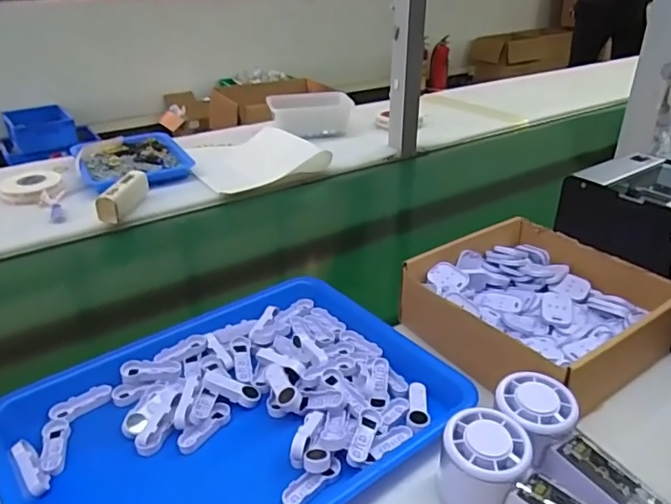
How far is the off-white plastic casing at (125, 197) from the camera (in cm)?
81.1
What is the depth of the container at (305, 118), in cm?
113.2
